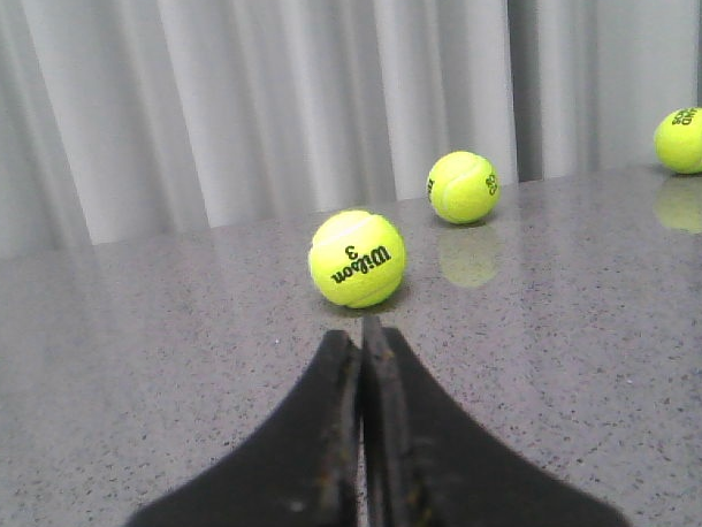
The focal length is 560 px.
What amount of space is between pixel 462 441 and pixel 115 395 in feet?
1.027

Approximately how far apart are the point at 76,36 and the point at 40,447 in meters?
0.469

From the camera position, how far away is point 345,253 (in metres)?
0.369

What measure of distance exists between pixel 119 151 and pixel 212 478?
25.84 inches

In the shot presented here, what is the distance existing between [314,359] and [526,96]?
62.4 centimetres

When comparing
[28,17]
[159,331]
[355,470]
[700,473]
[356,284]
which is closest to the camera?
[355,470]

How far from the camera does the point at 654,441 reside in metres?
0.236

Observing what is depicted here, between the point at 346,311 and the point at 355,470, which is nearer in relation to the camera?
the point at 355,470

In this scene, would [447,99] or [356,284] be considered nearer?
[356,284]

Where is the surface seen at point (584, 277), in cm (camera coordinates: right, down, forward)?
(16.1, 1.0, 39.0)

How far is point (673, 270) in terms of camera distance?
0.377 metres

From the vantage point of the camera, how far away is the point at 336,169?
0.660 meters

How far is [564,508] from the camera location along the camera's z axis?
6.1 centimetres

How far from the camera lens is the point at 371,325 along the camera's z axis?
5.00 inches

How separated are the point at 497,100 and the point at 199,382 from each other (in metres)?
0.466

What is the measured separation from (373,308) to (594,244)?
18.8 centimetres

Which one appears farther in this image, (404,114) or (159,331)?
(404,114)

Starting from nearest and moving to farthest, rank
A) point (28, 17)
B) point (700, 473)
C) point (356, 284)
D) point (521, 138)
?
point (700, 473) < point (356, 284) < point (28, 17) < point (521, 138)

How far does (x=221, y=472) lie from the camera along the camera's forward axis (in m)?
0.068

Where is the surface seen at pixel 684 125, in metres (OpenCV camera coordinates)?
(0.327, -0.135, 0.549)

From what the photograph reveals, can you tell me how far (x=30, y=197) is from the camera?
686 millimetres

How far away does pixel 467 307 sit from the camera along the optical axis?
0.375 meters

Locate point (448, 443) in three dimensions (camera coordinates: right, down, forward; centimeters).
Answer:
(1.3, 2.4, 7.6)
